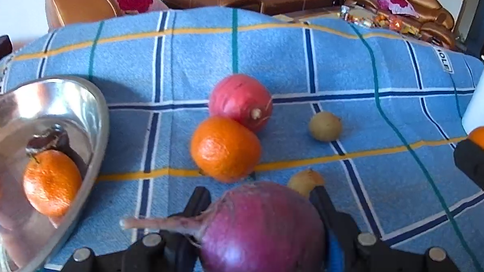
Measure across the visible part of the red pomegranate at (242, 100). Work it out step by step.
Real size ~ 4.8 cm
Endpoints: (213, 89), (272, 112)
Size in pixels = sqrt((272 - 213)**2 + (112 - 89)**2) = 63 px
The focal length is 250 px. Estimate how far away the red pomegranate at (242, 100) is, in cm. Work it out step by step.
Distance = focal length * real size / size in pixels = 250 * 4.8 / 63 = 19.0 cm
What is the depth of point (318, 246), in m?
0.079
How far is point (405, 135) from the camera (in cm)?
22.5
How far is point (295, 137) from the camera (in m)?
0.209
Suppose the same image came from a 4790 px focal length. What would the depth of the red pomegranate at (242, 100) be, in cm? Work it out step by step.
Distance = focal length * real size / size in pixels = 4790 * 4.8 / 63 = 365.0 cm
